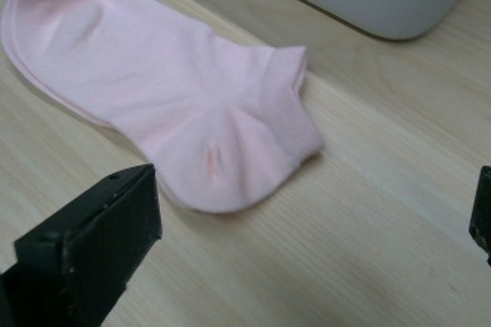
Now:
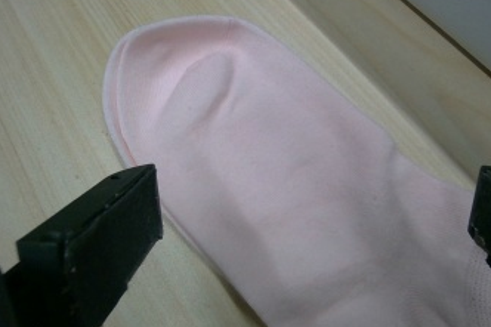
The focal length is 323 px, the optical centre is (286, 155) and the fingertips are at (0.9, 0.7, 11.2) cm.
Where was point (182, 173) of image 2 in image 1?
[69, 73]
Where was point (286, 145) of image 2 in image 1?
[142, 45]
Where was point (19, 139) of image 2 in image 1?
out of view
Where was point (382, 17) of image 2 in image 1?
out of view
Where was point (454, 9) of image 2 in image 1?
out of view
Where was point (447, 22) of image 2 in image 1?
out of view
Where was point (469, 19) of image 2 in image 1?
out of view
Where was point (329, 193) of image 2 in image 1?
[173, 65]
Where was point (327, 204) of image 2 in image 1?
[172, 71]
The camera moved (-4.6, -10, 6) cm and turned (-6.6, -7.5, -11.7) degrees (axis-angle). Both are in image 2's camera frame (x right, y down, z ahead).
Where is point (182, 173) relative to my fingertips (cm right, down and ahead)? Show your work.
Match in image 1: (69, 73)
Lens distortion: small
Corrected for the turn = (69, 73) rotated by (6.6, 7.5, 11.7) degrees = (141, 2)
Parallax in y = 2 − 173 = -171 px
Pixels from centre = 2 − 155 = -153 px
Depth = (focal length × move down − pixels from centre × move ahead) / parallax = (323 × (-10) − (-153) × 6) / (-171) = (-3230 − (-918)) / (-171) = -2312 / (-171) = 13.5 cm
Right of the camera = (x − centre x) × depth / focal length = (182 − 286) × 13.5 / 323 = -4.3 cm
Down from the camera = (y − centre y) × depth / focal length = (173 − 155) × 13.5 / 323 = 0.8 cm
From the fingertips = (right, down, depth) − fingertips = (-4.3, 0.8, 13.5) − (0.9, 0.7, 11.2) = (-5.2, 0.1, 2.3) cm
Is that point where the fingertips would close? no
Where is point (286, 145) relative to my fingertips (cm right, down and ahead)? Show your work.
Match in image 1: (142, 45)
Lens distortion: small
Corrected for the turn = (142, 45) rotated by (6.6, 7.5, 11.7) degrees = (213, -16)
Parallax in y = -16 − 145 = -161 px
Pixels from centre = -16 − 155 = -171 px
Depth = (focal length × move down − pixels from centre × move ahead) / parallax = (323 × (-10) − (-171) × 6) / (-161) = (-3230 − (-1026)) / (-161) = -2204 / (-161) = 13.7 cm
Right of the camera = (x − centre x) × depth / focal length = (286 − 286) × 13.7 / 323 = 0.0 cm
Down from the camera = (y − centre y) × depth / focal length = (145 − 155) × 13.7 / 323 = -0.4 cm
From the fingertips = (right, down, depth) − fingertips = (0.0, -0.4, 13.7) − (0.9, 0.7, 11.2) = (-0.9, -1.1, 2.5) cm
Is that point where the fingertips would close? no
